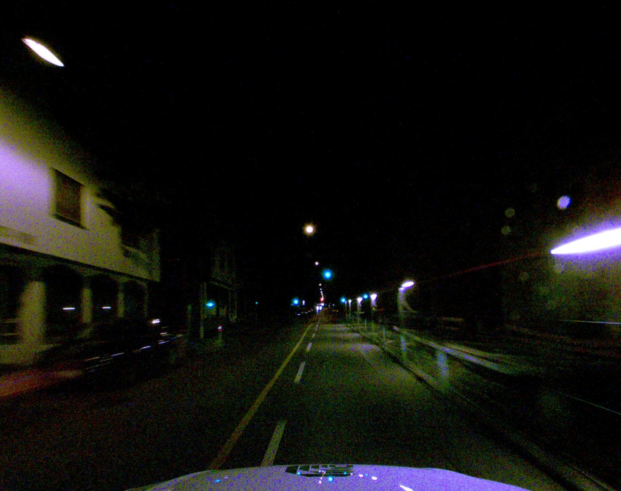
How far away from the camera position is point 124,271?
16450 millimetres

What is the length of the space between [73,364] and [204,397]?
2938 millimetres

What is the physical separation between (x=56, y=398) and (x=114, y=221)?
8.33 m

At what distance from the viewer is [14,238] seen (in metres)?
10.8

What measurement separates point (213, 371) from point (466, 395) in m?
6.39

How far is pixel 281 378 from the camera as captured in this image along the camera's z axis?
882cm

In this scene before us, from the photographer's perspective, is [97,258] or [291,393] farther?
[97,258]

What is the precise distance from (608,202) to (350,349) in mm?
13731

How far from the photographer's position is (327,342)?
17.7 m

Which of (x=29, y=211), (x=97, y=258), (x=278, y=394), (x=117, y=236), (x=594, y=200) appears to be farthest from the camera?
(x=594, y=200)

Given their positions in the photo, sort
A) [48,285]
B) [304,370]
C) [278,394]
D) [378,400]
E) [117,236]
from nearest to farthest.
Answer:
1. [378,400]
2. [278,394]
3. [304,370]
4. [48,285]
5. [117,236]

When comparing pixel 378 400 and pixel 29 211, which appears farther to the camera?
pixel 29 211

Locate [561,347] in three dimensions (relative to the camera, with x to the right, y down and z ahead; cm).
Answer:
(695, 281, 1123)

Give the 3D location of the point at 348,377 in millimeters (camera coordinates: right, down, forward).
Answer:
(810, 2840, 8745)

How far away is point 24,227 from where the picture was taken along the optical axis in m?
11.2

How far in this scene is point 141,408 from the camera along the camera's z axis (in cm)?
647

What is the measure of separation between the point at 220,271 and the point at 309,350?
19.7m

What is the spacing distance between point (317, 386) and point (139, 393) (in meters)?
3.45

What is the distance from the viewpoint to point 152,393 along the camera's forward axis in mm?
7790

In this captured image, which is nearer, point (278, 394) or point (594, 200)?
point (278, 394)

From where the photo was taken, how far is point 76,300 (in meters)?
14.2

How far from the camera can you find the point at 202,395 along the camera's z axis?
7308 mm

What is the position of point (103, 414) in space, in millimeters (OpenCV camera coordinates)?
(-3206, 2590, 6184)
